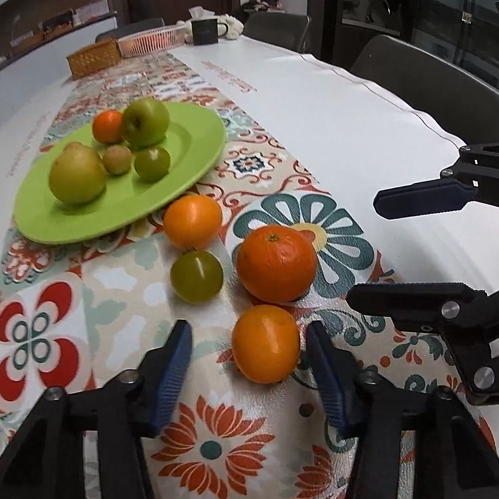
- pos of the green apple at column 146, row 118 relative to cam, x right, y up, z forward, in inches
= [-3.7, 5.0, 8.2]
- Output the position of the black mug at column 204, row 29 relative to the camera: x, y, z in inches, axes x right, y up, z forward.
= [-5.6, 28.7, 24.2]
